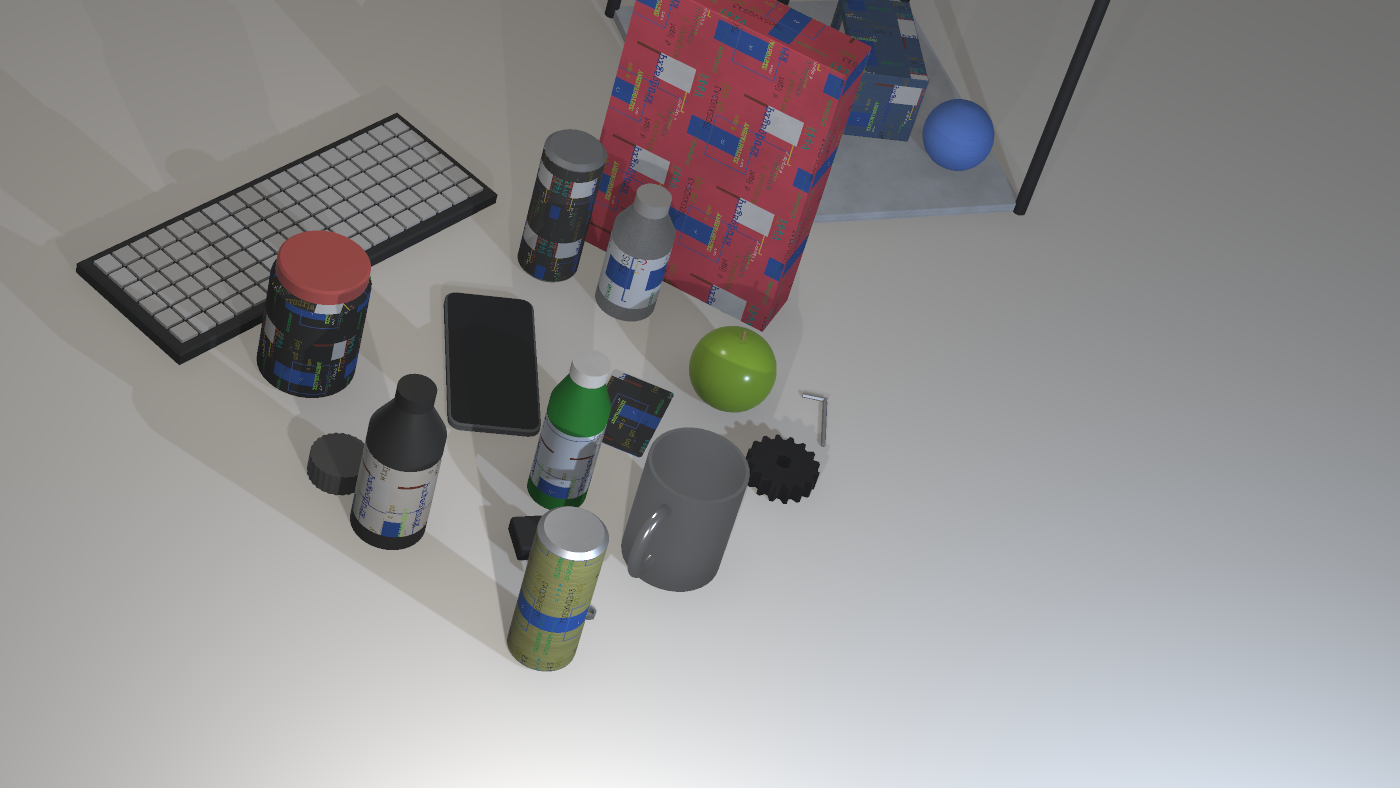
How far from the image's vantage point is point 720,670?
2218mm

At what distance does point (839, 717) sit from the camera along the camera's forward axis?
2211mm

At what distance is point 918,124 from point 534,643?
810mm

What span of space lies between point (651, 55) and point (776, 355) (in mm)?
286

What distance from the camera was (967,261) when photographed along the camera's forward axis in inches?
103.68

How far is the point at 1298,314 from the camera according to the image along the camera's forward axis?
2687 mm

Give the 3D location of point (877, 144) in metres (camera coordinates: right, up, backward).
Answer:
(0.166, 0.233, -2.711)

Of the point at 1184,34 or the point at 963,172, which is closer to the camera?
the point at 963,172

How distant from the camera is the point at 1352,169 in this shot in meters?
2.869

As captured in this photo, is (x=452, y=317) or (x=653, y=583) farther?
(x=452, y=317)

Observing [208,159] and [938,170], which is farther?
[938,170]

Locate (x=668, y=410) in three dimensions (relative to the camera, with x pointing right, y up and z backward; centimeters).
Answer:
(-2.6, -1.4, -240.8)

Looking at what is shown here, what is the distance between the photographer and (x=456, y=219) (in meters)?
2.508

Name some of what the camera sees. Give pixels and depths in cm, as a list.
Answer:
- gear (782, 469): 236.3 cm
- card (634, 412): 239.6 cm

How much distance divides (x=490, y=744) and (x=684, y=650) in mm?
187

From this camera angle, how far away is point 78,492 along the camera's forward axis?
2200 mm

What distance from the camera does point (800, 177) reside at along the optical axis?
2387 mm

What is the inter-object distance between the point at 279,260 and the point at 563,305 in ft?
0.990
